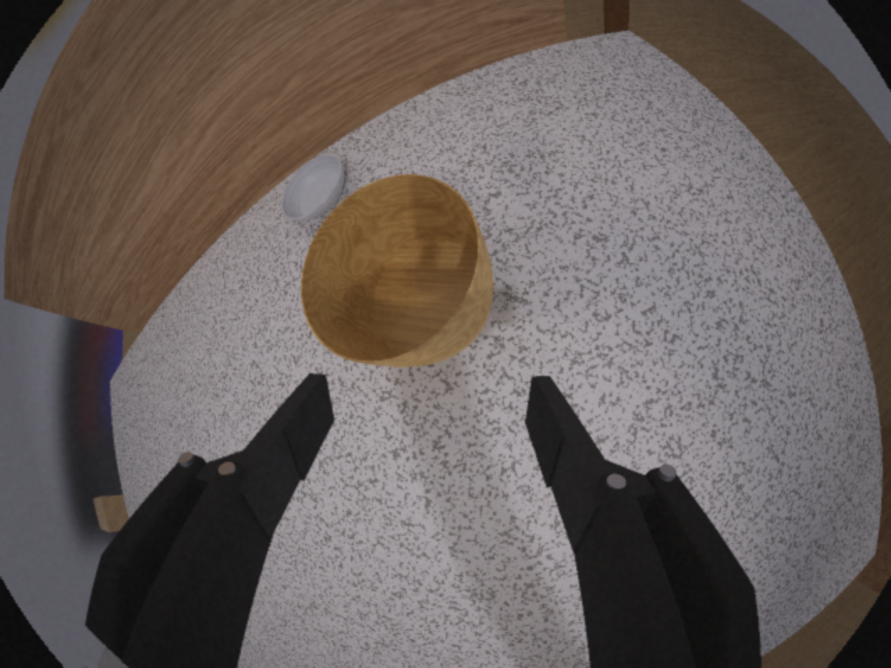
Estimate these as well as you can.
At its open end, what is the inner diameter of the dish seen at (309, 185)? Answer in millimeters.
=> 95 mm.
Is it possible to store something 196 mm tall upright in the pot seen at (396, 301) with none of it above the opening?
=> No.
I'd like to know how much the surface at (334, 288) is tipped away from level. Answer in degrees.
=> 86°.
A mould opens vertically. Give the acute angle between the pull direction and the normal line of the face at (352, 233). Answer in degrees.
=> 87°.
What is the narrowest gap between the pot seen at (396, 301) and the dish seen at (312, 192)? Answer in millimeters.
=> 108 mm.
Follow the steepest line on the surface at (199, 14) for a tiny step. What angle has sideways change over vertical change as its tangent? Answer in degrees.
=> 0°.
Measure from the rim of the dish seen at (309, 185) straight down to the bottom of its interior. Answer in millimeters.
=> 23 mm.
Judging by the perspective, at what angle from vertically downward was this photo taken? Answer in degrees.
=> 21°.
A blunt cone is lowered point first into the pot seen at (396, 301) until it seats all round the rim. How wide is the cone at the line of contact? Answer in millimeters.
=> 135 mm.
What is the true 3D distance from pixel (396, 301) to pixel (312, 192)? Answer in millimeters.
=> 218 mm.
